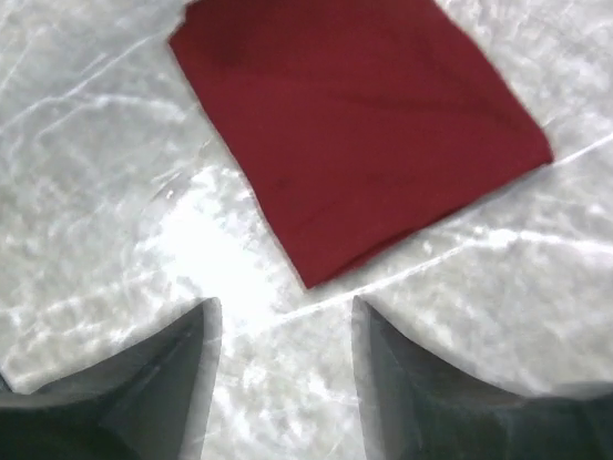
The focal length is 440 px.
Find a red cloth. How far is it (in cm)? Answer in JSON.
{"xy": [366, 121], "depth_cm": 34.9}
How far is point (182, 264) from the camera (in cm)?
39.1
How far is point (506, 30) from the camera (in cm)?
33.6
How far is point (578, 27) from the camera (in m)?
0.324
